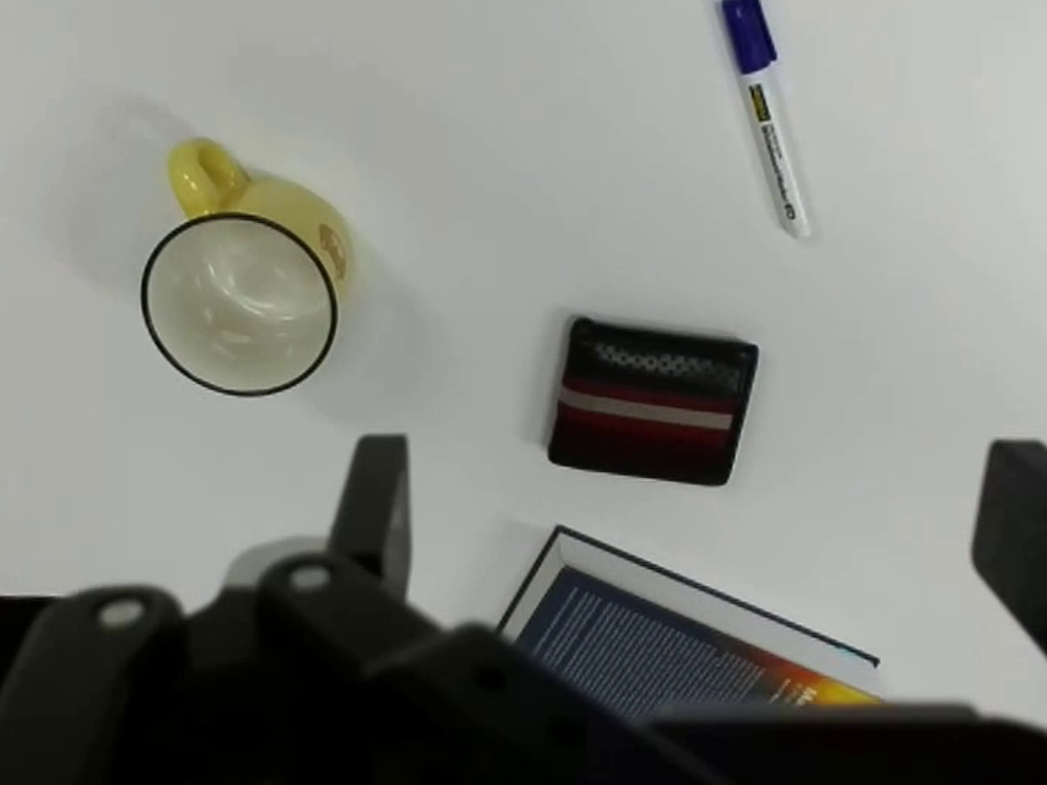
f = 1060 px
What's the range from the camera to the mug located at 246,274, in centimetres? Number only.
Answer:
59.4
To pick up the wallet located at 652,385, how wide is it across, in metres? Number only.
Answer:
0.107
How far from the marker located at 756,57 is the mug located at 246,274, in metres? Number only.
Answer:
0.296
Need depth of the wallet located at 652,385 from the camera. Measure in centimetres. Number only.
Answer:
59.9
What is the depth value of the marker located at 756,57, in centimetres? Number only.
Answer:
53.1
